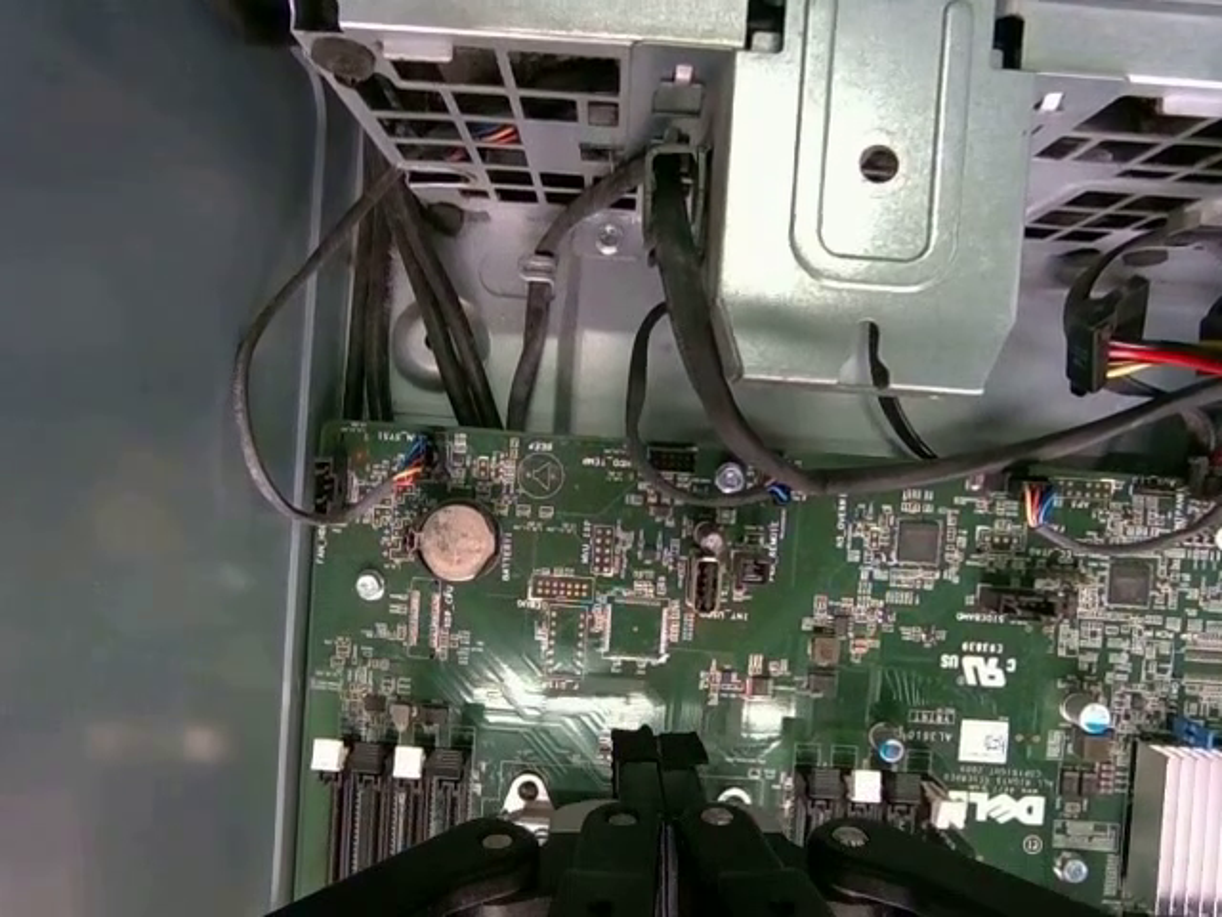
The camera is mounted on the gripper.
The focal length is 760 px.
**If you stood in front of the camera, facing it, which way, right or left, would you turn your head to look straight at the metal drive cage?**
Left.

**If the camera photo were rotated 360 degrees, which side of the coin cell battery at (455, 541) would the metal drive cage appear on: left or right?**
Right.

**If an ultrasonic sensor beside the lens pinged both, which echo would return first: the metal drive cage or the coin cell battery at (455, 541)?**
The metal drive cage.

